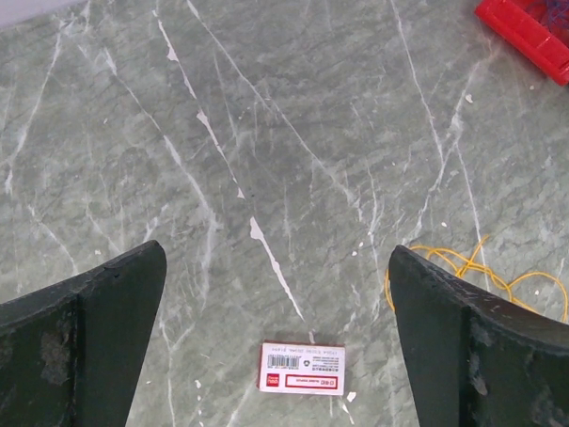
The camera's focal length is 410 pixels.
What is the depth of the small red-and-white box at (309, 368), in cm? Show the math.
Actual size ≈ 6.9 cm
Edge pixels: (259, 366), (344, 371)
Size in the image = √((344 - 259)² + (371 - 366)²) = 85 px
Depth = focal length × actual size / size in the image = 410 × 6.9 / 85 = 33.3 cm
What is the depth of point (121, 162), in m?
0.370
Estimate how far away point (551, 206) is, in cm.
40.6
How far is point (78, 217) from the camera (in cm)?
35.4
